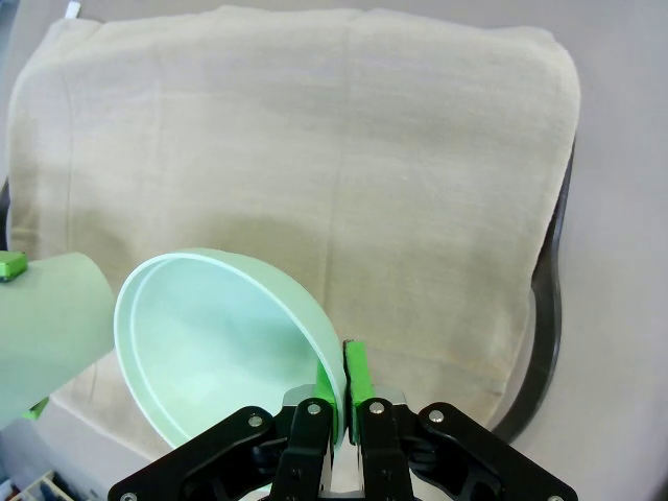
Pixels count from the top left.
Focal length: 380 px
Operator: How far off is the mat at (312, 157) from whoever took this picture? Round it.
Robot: Around 19cm
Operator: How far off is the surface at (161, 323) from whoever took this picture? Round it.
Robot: Around 16cm
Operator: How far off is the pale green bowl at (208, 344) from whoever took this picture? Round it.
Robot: Around 17cm
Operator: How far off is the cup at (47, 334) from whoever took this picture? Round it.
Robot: Around 15cm
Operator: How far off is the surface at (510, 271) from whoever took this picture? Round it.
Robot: Around 16cm
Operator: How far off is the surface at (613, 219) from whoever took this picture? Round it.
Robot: Around 16cm
